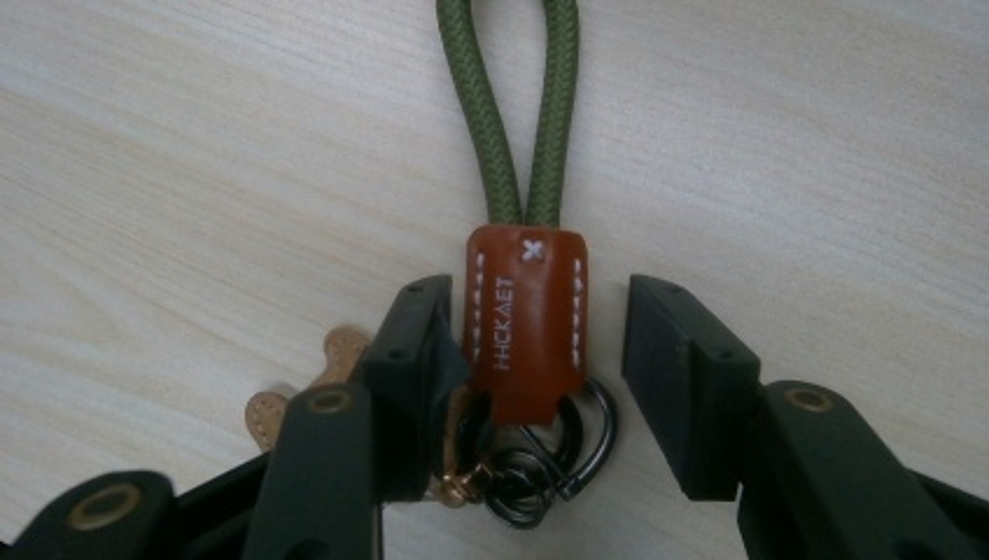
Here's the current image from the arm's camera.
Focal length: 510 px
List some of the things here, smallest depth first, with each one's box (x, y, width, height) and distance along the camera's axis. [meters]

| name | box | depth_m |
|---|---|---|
| green cord keychain | [439, 0, 179, 527] | 0.111 |
| brown bone-shaped tag | [245, 327, 126, 126] | 0.118 |

